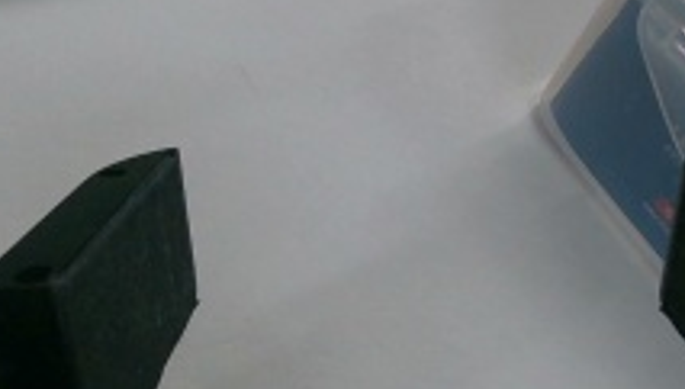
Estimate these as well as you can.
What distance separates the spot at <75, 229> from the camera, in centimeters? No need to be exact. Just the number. 8
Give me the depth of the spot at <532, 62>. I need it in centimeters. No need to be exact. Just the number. 22
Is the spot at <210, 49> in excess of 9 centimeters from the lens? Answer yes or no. yes
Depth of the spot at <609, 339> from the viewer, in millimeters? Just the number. 171
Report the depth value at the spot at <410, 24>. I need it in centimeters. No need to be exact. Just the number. 22
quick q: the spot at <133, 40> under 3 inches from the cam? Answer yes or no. no
